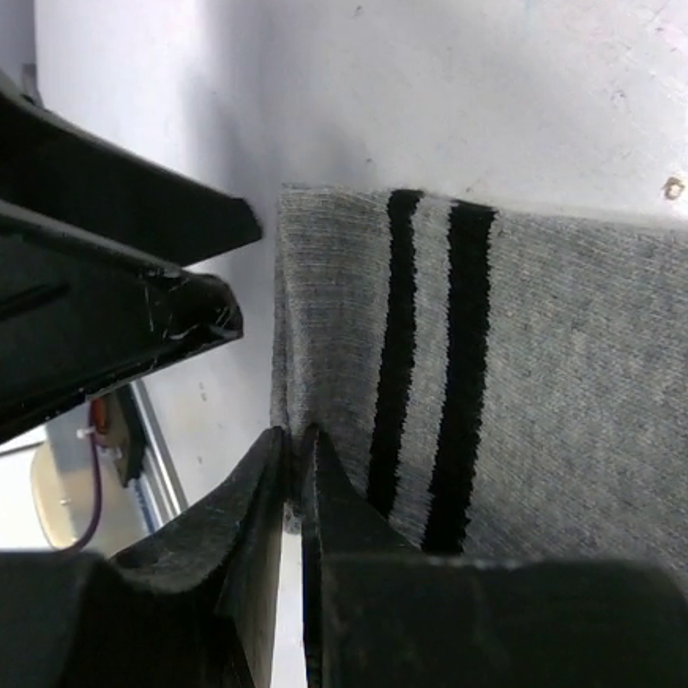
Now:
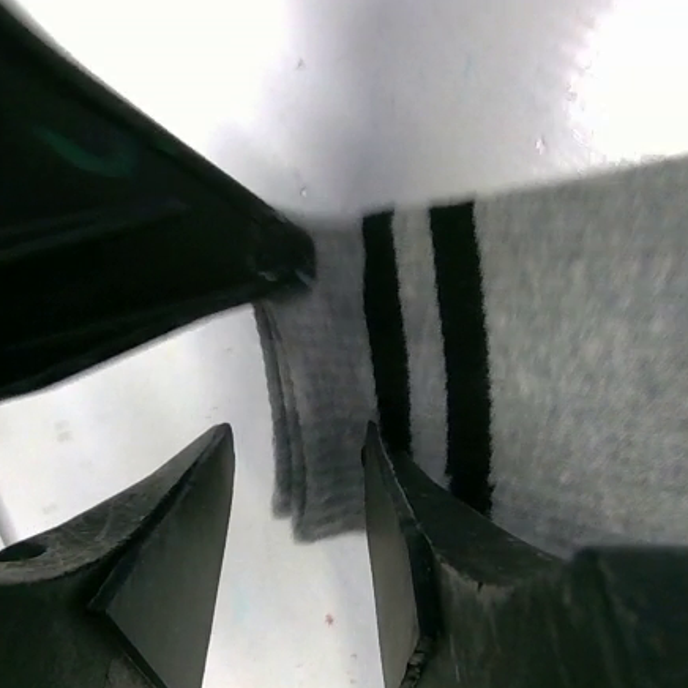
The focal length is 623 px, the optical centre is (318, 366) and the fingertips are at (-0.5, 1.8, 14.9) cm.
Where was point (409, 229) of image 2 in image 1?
[428, 231]
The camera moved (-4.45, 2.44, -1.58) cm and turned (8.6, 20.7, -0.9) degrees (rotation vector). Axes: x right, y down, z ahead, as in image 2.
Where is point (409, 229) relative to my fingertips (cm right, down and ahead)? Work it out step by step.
In image 1: (428, 231)
Lens distortion: small
With the camera's turn undone = (428, 231) rotated by (-8.6, -20.7, 0.9) degrees = (201, 327)
Parallax in x = 201 - 409 = -208 px
Pixels from centre = 201 - 318 = -117 px
Depth = (focal length * move right - pixels from centre * move ahead) / parallax = (623 * (-4.45) - (-117) * (-1.58)) / (-208) = (-2772.35 - 184.86) / (-208) = -2957.21 / (-208) = 14.2 cm
Right of the camera = (x - centre x) * depth / focal length = (409 - 318) * 14.2 / 623 = 2.1 cm
Down from the camera = (y - centre y) * depth / focal length = (229 - 366) * 14.2 / 623 = -3.1 cm
Offset = (right, down, depth) - fingertips = (2.1, -3.1, 14.2) - (-0.5, 1.8, 14.9) = (2.6, -4.9, -0.7) cm
If I closed now, would that point be between the fingertips? no
